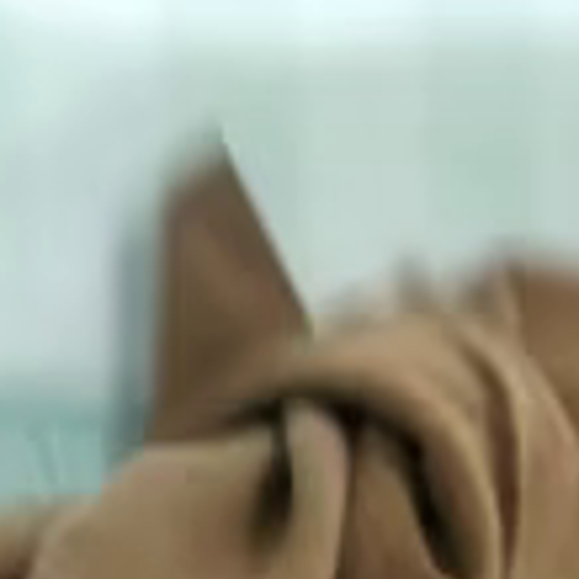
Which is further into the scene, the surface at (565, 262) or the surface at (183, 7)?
the surface at (565, 262)
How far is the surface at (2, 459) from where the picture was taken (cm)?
30.6 centimeters
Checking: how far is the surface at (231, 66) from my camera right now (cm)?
34.1 centimeters
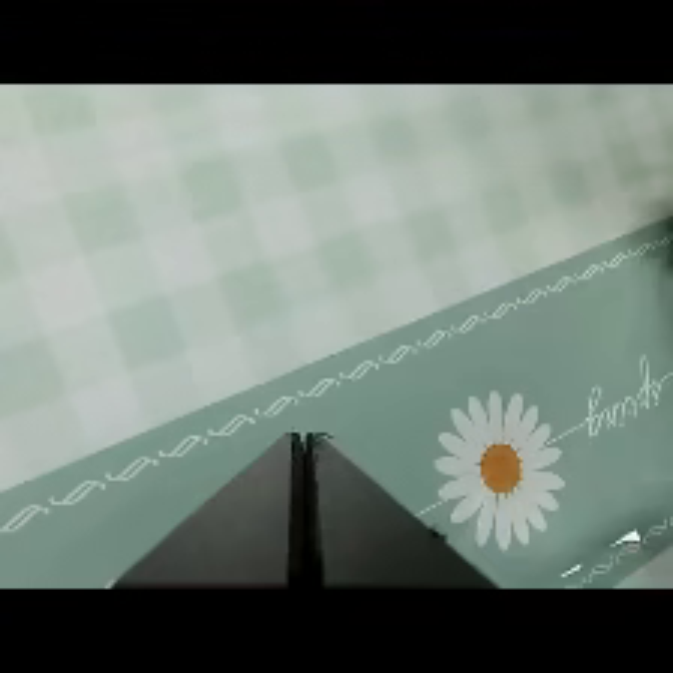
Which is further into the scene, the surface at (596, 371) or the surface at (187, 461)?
the surface at (596, 371)
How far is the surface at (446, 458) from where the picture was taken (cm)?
54.2 centimeters
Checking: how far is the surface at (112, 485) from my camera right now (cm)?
44.2 centimeters
